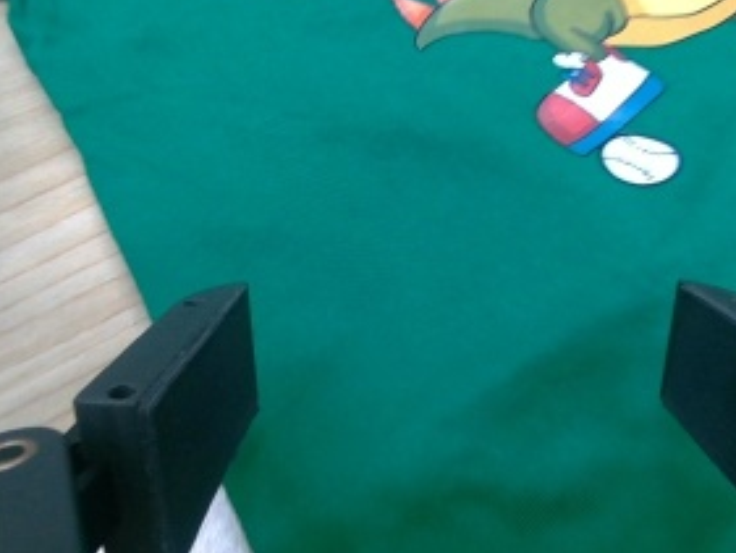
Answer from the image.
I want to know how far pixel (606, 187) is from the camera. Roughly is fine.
136 millimeters
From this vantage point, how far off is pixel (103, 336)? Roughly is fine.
126 millimeters
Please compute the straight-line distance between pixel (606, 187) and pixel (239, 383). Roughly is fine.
99 millimeters
